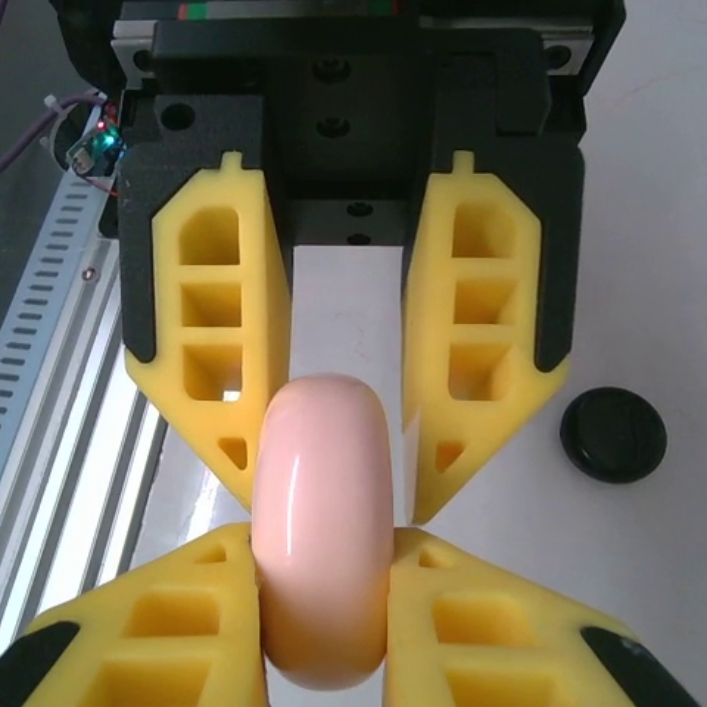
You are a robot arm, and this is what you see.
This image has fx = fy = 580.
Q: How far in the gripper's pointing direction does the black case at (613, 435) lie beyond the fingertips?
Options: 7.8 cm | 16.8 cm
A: 16.8 cm
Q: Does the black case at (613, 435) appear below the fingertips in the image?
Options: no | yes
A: no
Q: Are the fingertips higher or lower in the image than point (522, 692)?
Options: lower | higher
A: higher
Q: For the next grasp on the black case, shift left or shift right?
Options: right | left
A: right
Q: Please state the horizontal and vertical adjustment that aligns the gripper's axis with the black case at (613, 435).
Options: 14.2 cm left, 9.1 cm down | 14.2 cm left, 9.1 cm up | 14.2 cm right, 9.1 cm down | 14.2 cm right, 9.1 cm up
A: 14.2 cm right, 9.1 cm down
